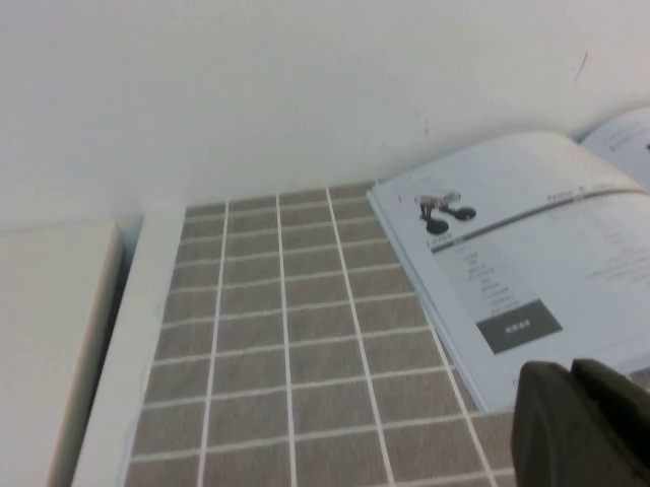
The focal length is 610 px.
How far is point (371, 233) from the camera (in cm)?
52.8
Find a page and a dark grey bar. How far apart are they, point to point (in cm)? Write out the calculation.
Page: pixel (622, 141), depth ≈ 57.6 cm
Dark grey bar: pixel (531, 322), depth ≈ 38.8 cm
Gap across the image ≈ 20.9 cm
Depth gap = 57.6 - 38.8 = 18.8 cm
Total distance = sqrt(gap across the image^2 + depth gap^2) = sqrt(20.9^2 + 18.8^2) = 28.1 cm
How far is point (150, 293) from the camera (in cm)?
48.4
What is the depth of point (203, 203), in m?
0.607
